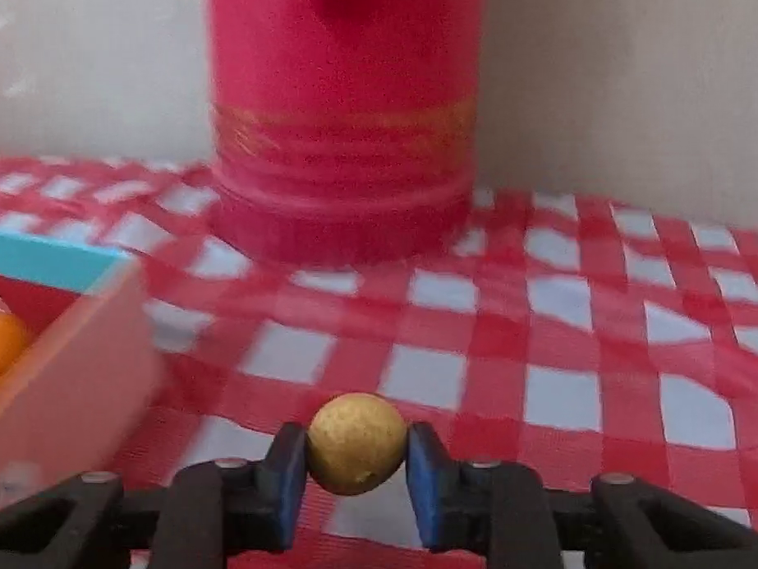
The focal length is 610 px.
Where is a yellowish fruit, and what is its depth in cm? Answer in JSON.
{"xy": [356, 433], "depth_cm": 12.7}
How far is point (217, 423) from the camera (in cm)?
21.4
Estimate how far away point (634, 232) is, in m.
0.340
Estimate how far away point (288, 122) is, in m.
0.271
